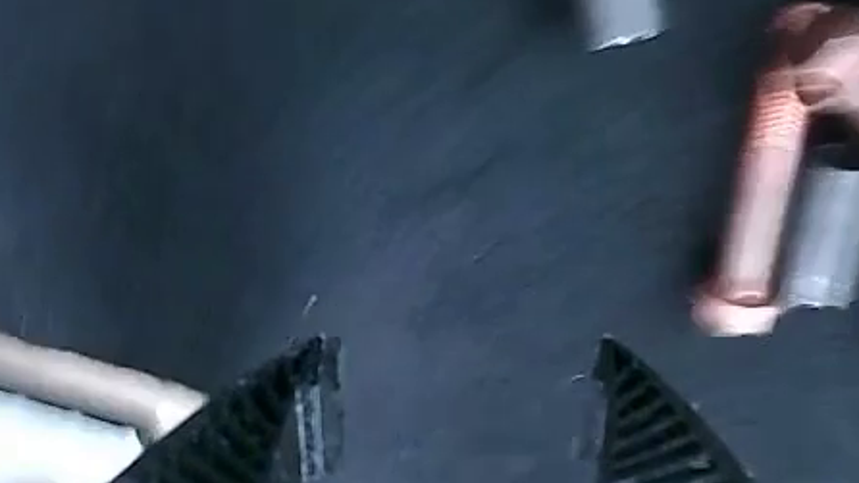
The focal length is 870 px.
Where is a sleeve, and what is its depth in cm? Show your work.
Location: (836, 235)
Edges: (811, 306), (847, 168)
Apparent size = sqrt((847 - 811)^2 + (306 - 168)^2) = 143 px
Real size ≈ 3.4 cm
Depth = focal length * real size / apparent size = 870 * 3.4 / 143 = 20.7 cm
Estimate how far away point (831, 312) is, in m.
0.216
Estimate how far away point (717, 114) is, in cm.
19.5
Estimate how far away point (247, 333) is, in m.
0.232
